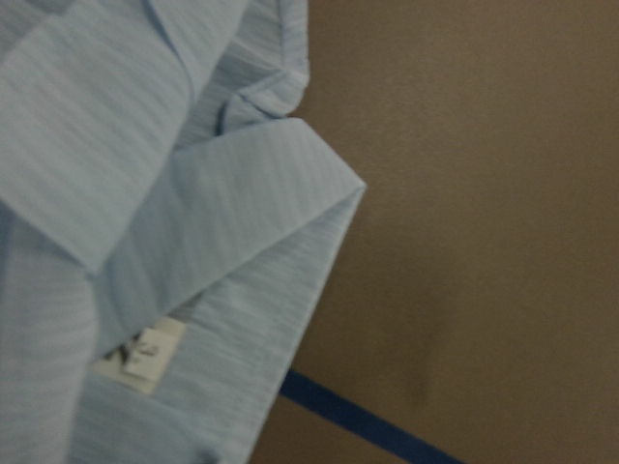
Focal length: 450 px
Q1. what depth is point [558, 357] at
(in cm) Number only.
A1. 20.4

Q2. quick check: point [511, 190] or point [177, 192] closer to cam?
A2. point [177, 192]

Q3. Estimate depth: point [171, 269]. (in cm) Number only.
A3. 15.3

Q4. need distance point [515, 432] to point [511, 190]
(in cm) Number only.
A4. 10.6

